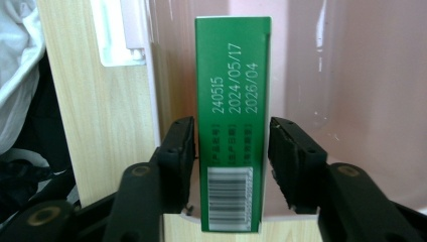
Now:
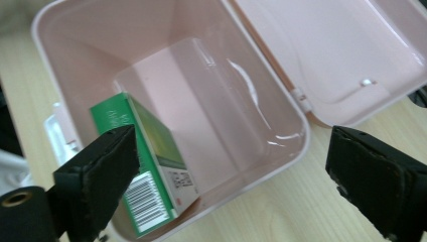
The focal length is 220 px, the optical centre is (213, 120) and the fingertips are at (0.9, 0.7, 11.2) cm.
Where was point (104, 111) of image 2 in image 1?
[221, 39]
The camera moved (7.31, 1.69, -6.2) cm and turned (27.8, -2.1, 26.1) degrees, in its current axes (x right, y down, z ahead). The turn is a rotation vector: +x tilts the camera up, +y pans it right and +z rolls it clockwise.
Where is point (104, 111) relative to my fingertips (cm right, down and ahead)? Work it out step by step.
In image 1: (221, 39)
Lens distortion: small
With the camera's turn undone = (221, 39) rotated by (-27.8, 2.1, -26.1) degrees = (217, 148)
Shift in x = 217 - 104 = 113 px
Pixels from centre = 217 - 213 = 4 px
Depth = (focal length * move right - pixels from centre * move ahead) / shift = (220 * 7.31 - 4 * (-6.2)) / 113 = (1608.2 - (-24.8)) / 113 = 1633 / 113 = 14.5 cm
Right of the camera = (x - centre x) * depth / focal length = (104 - 213) * 14.5 / 220 = -7.2 cm
Down from the camera = (y - centre y) * depth / focal length = (111 - 120) * 14.5 / 220 = -0.6 cm
From the fingertips = (right, down, depth) - fingertips = (-7.2, -0.6, 14.5) - (0.9, 0.7, 11.2) = (-8.1, -1.3, 3.3) cm
Would closing now pinch that exact spot? no
